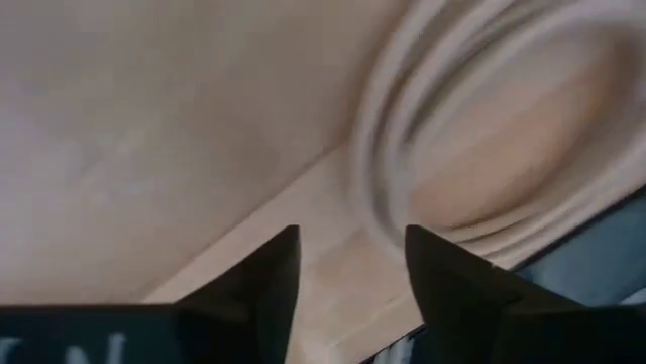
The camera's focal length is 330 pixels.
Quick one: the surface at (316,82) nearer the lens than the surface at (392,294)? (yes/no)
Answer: Yes
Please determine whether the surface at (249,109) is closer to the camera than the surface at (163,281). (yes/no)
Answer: Yes
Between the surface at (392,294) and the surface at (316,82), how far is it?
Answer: 15.2cm
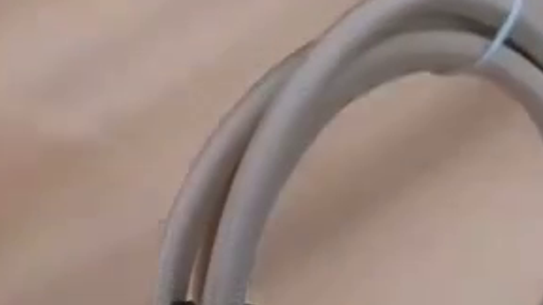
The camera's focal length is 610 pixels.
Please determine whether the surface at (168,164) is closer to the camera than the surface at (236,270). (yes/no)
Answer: No
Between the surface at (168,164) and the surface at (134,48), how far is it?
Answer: 6.5cm
